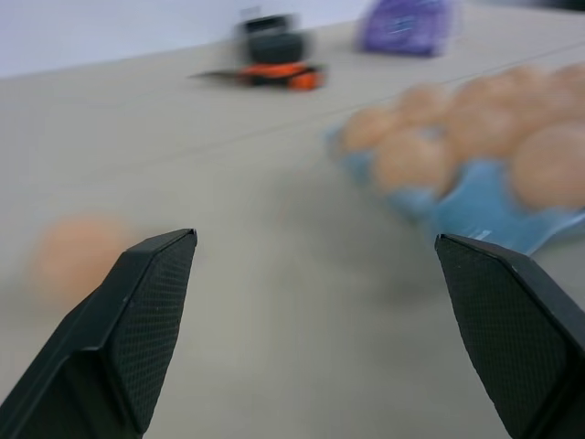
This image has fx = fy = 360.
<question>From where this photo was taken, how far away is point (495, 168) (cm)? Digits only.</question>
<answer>17.5</answer>
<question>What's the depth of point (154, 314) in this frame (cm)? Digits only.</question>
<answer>7.1</answer>
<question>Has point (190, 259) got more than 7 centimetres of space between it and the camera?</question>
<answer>yes</answer>
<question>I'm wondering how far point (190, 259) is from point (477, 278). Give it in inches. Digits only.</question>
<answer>2.8</answer>
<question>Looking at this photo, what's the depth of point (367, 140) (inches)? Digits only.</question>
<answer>8.8</answer>
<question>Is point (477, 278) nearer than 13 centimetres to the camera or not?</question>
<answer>yes</answer>
